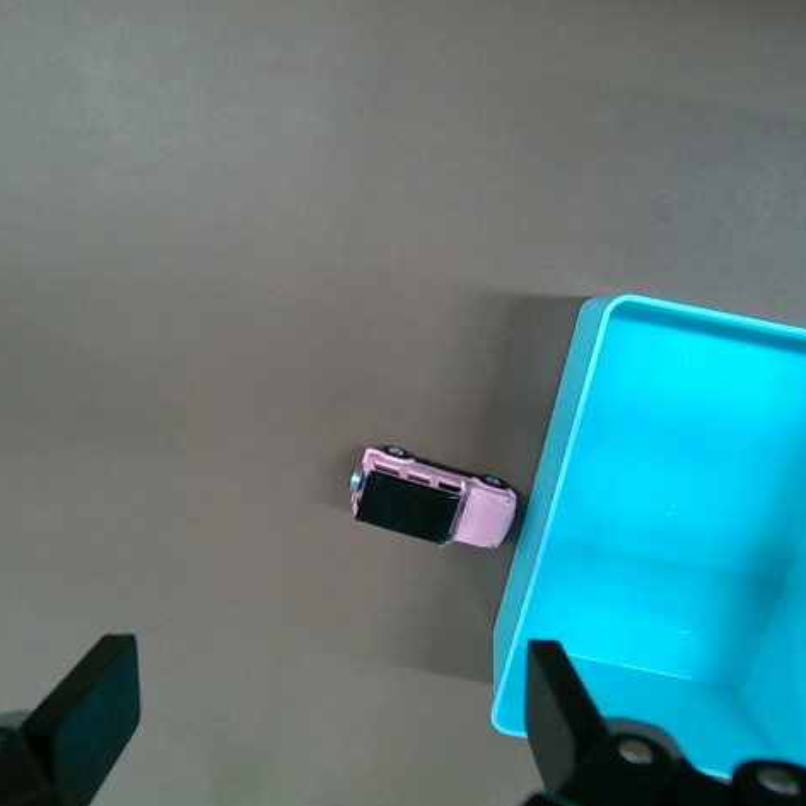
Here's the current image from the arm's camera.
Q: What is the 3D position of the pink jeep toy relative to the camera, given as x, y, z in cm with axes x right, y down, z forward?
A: 1.7, 5.8, 46.2
